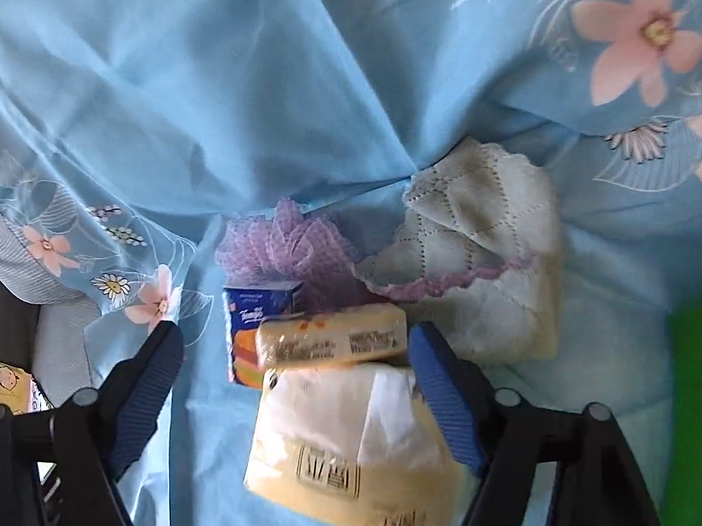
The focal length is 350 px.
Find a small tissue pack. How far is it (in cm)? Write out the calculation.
Position in the image: (332, 344)
Edge pixels: (328, 312), (336, 366)
Size in the image = sqrt((336 - 328)**2 + (366 - 312)**2) = 55 px
Actual size ~ 2.7 cm
Depth = focal length * actual size / size in the image = 350 * 2.7 / 55 = 17.2 cm
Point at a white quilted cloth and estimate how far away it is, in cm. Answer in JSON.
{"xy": [475, 261], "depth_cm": 17.2}
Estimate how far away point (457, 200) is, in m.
0.181
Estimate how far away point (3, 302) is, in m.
0.739
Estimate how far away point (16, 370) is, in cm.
68.7
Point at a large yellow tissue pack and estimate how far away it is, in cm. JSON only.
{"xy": [355, 455], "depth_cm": 13.3}
